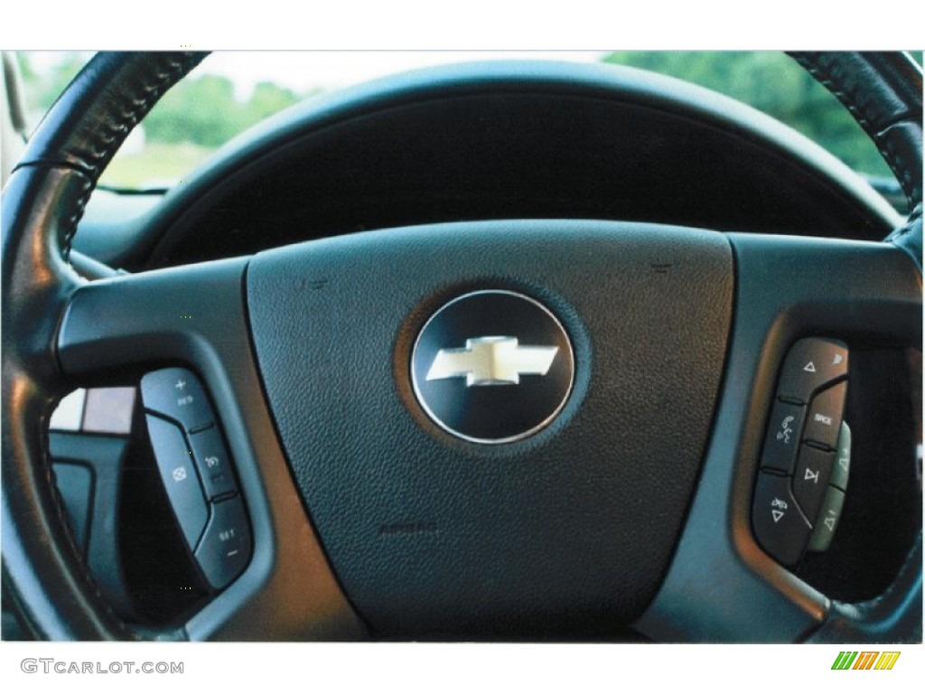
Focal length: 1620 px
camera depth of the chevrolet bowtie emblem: 0.663 m
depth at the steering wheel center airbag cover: 0.671 m
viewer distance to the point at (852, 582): 0.699 m
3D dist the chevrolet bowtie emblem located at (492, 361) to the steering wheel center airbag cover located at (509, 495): 0.056 m
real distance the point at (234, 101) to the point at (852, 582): 0.354 m
